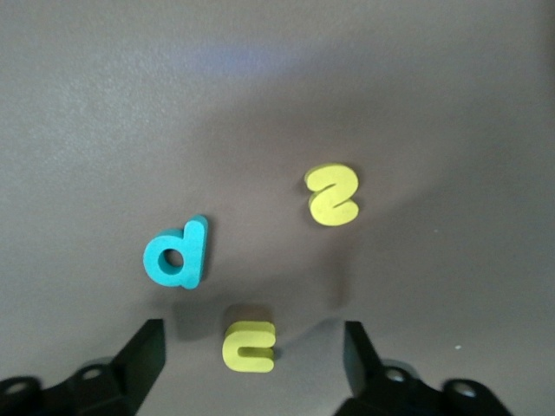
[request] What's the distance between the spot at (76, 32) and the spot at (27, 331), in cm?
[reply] Around 13.7 centimeters.
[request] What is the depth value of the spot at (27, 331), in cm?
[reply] About 15.9 centimeters from the camera.
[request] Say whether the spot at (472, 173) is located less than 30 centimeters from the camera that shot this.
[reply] yes
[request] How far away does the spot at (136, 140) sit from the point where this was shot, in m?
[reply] Around 0.134 meters.
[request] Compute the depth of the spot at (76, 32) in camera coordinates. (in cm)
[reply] 12.3 centimeters.
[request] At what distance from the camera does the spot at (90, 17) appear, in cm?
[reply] It's roughly 12.2 centimeters from the lens.
